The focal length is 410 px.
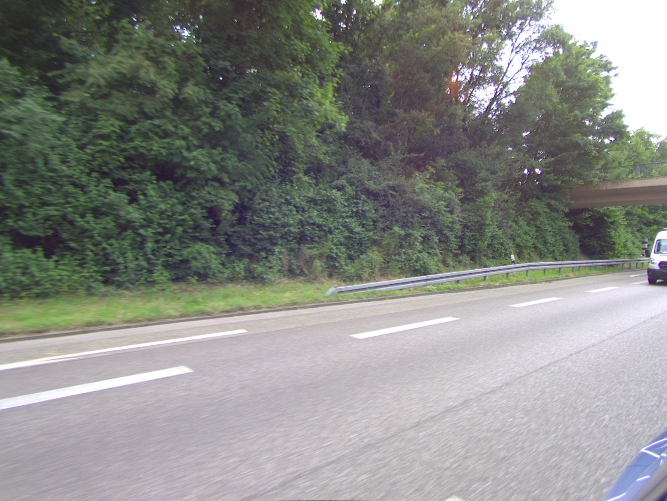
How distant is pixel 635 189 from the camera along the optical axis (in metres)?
30.4

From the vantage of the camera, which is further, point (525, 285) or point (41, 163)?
point (525, 285)

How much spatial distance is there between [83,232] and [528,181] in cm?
2775

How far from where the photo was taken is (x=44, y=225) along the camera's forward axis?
9.03 meters

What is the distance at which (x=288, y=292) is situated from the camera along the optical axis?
437 inches

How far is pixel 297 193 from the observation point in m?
14.1

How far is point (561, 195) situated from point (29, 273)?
104 feet

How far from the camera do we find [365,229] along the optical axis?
16.2 m

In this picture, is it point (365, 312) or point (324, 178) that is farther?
point (324, 178)

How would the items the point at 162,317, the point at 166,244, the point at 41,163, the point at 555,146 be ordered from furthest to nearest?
the point at 555,146
the point at 166,244
the point at 41,163
the point at 162,317

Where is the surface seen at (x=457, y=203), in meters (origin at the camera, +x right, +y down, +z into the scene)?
(6.62, -2.41, 22.20)

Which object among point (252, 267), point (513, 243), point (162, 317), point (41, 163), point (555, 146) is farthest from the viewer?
point (555, 146)

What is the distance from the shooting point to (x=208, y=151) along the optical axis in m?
11.2

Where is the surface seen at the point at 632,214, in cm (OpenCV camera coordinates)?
(3295, -380, 4661)

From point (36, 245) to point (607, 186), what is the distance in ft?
112

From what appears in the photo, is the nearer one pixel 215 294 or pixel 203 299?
pixel 203 299

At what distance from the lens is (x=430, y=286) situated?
13.9m

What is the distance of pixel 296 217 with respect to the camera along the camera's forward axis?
44.1ft

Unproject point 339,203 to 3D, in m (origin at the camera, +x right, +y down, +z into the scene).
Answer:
(0.20, -1.61, 14.85)

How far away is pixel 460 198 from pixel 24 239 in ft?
66.6

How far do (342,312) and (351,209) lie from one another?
280 inches

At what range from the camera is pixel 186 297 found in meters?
8.95

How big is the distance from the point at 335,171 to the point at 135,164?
29.0 ft
